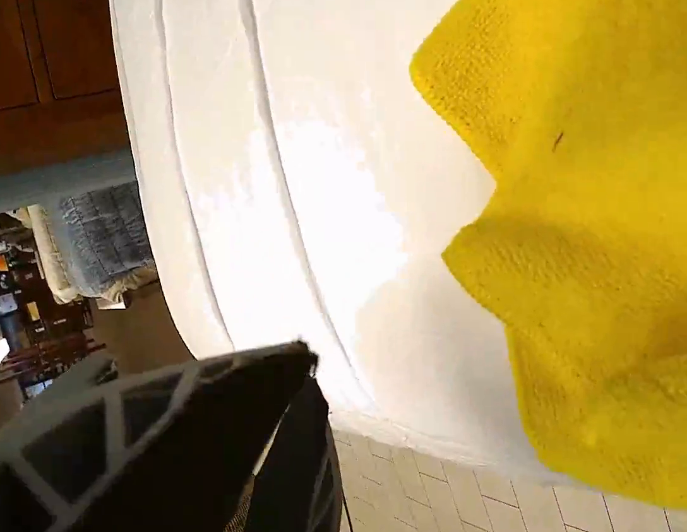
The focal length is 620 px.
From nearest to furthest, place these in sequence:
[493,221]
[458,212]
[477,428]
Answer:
1. [493,221]
2. [458,212]
3. [477,428]

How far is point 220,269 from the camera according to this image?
0.492 m

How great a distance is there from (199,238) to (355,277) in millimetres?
262

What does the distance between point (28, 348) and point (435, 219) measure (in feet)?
18.944

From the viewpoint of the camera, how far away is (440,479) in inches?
89.05

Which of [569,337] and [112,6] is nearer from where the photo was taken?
[569,337]

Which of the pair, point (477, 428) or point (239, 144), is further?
point (239, 144)

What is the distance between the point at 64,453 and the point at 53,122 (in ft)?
4.994

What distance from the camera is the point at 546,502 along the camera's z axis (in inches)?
68.47

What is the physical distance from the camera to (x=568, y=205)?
0.145 meters

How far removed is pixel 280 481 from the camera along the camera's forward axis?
221 mm

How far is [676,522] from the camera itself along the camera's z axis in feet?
4.317

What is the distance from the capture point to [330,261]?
31.2cm

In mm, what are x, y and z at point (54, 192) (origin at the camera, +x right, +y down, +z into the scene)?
(-801, -194, 1792)

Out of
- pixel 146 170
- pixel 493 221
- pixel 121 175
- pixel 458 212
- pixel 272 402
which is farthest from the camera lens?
pixel 121 175

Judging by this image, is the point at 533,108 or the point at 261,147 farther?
the point at 261,147

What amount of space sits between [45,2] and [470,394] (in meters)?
1.533

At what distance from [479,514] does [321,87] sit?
6.874ft

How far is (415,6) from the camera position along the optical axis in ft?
0.673

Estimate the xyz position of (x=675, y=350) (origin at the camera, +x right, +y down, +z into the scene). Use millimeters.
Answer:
(73, 21, 128)

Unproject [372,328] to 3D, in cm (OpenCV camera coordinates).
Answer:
(1.2, 2.9, 29.4)

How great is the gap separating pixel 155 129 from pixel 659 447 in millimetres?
548

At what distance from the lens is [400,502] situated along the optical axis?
2617 mm
